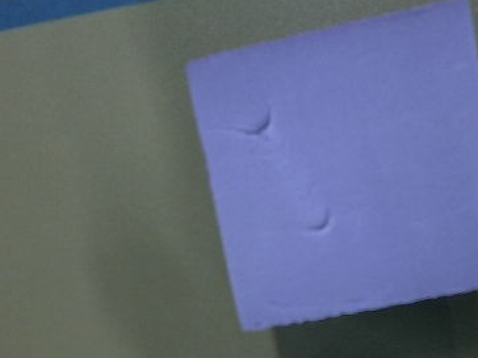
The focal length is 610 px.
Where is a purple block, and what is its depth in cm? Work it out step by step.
Location: (352, 152)
Edge pixels: (326, 29), (383, 306)
Size in pixels = √((383 − 326)² + (306 − 29)²) = 283 px
Actual size ≈ 5.9 cm
Distance = focal length × actual size ÷ size in pixels = 610 × 5.9 ÷ 283 = 12.7 cm
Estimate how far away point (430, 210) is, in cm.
12.6
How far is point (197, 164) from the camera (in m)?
0.192
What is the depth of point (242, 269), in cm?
13.1
